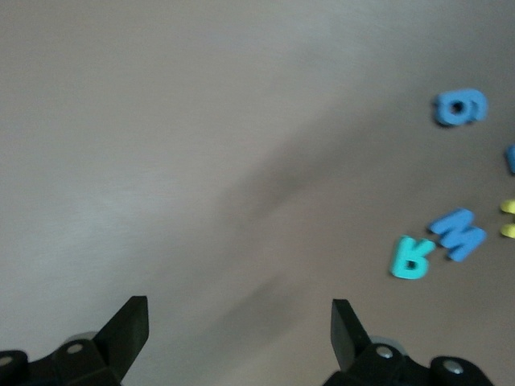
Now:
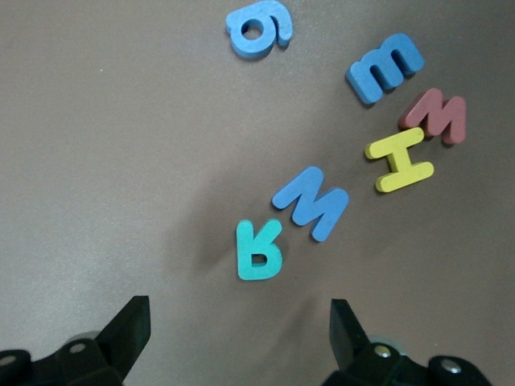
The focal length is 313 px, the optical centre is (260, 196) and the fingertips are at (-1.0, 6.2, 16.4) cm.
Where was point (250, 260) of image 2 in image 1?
[404, 264]
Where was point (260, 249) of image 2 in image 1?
[414, 258]
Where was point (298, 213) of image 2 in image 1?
[448, 239]
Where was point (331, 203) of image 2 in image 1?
[471, 237]
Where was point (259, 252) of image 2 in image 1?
[412, 260]
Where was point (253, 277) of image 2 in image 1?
[404, 276]
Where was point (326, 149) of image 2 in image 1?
[478, 199]
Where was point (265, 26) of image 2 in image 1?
[468, 109]
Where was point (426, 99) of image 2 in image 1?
out of view
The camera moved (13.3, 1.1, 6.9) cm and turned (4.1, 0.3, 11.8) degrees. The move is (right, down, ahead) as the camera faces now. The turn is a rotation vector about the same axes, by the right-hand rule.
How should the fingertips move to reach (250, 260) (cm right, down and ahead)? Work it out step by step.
In image 1: (404, 264)
Lens distortion: small
Without the rotation = (404, 264) rotated by (-4.1, -0.3, -11.8) degrees = (417, 256)
Disparity in x = 417 − 250 = 167 px
Pixels from centre = 417 − 260 = 157 px
Depth = (focal length × move right − pixels from centre × move ahead) ÷ disparity = (313 × 13.3 − 157 × 6.9) ÷ 167 = (4162.9 − 1083.3) ÷ 167 = 3079.6 ÷ 167 = 18.4 cm
Right of the camera = (x − centre x) × depth ÷ focal length = (250 − 260) × 18.4 ÷ 313 = -0.6 cm
Down from the camera = (y − centre y) × depth ÷ focal length = (260 − 196) × 18.4 ÷ 313 = 3.8 cm
From the fingertips = (right, down, depth) − fingertips = (-0.6, 3.8, 18.4) − (-1.0, 6.2, 16.4) = (0.4, -2.4, 2.0) cm
Between the fingers? no
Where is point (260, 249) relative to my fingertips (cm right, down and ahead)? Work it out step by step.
In image 1: (414, 258)
Lens distortion: small
Without the rotation = (414, 258) rotated by (-4.1, -0.3, -11.8) degrees = (426, 248)
Disparity in x = 426 − 260 = 166 px
Pixels from centre = 426 − 260 = 166 px
Depth = (focal length × move right − pixels from centre × move ahead) ÷ disparity = (313 × 13.3 − 166 × 6.9) ÷ 166 = (4162.9 − 1145.4) ÷ 166 = 3017.5 ÷ 166 = 18.2 cm
Right of the camera = (x − centre x) × depth ÷ focal length = (260 − 260) × 18.2 ÷ 313 = 0.0 cm
Down from the camera = (y − centre y) × depth ÷ focal length = (249 − 196) × 18.2 ÷ 313 = 3.1 cm
From the fingertips = (right, down, depth) − fingertips = (0.0, 3.1, 18.2) − (-1.0, 6.2, 16.4) = (1.0, -3.1, 1.8) cm
Between the fingers? no
